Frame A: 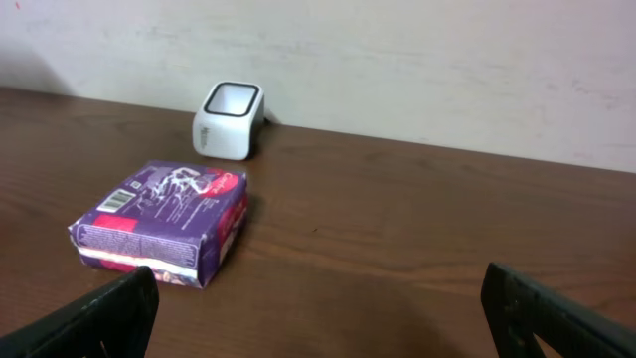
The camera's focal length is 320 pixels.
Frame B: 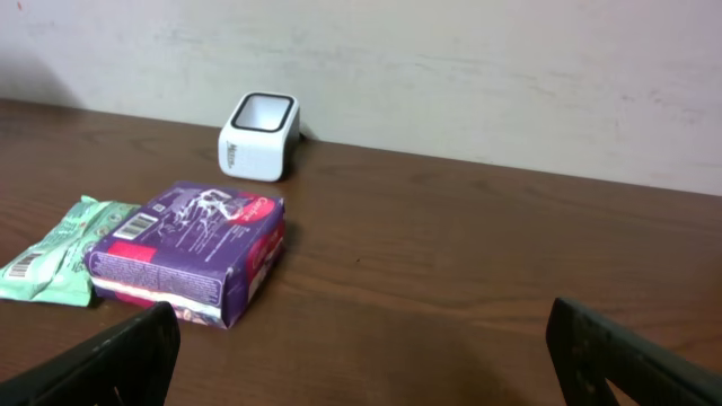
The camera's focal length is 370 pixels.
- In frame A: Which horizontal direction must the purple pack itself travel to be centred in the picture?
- Right.
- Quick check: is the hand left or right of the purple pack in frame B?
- Right.
